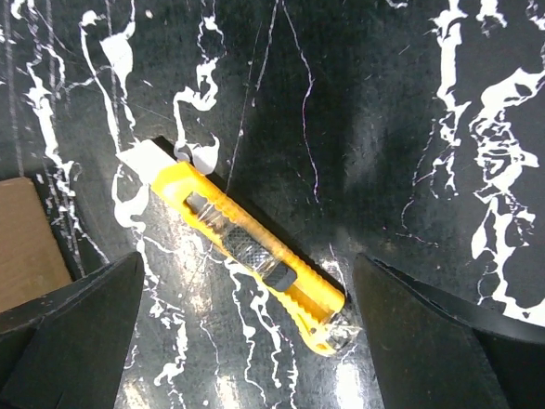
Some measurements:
**To look directly at the box near (7, 262), should a person facing the camera head-on turn left or right?**
right

**If you read the photo like a line of English text, does the box near (7, 262) come before or after the middle?**
before

